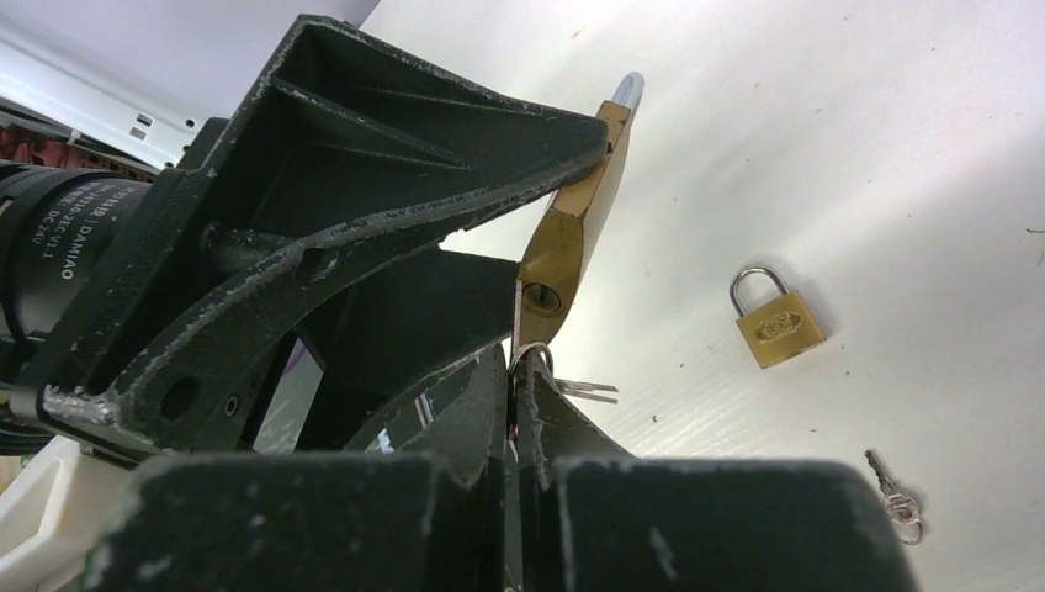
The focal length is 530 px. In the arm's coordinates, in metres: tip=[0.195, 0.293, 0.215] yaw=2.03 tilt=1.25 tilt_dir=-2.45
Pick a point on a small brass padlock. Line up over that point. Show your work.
Small brass padlock: pixel (781, 332)
Going straight down, the gripper lands at: (718, 409)
Error right in the picture ≈ 0.041 m
Error up in the picture ≈ 0.039 m
Picture right, in the arm's axes = (cos(yaw), sin(yaw)) = (cos(2.03), sin(2.03)) = (-0.443, 0.896)
Picture up, in the arm's axes = (-sin(yaw), cos(yaw)) = (-0.896, -0.443)
Move = error right × picture right + error up × picture up = 0.041 × (-0.443, 0.896) + 0.039 × (-0.896, -0.443) = (-0.053, 0.019) m
Target = tip + move = (0.195, 0.293) + (-0.053, 0.019) = (0.142, 0.312) m
Length of the move = √((-0.053)² + 0.019²) = 0.056 m
Lined up already (within 0.02 m)? 0.056 ≥ 0.02, so no
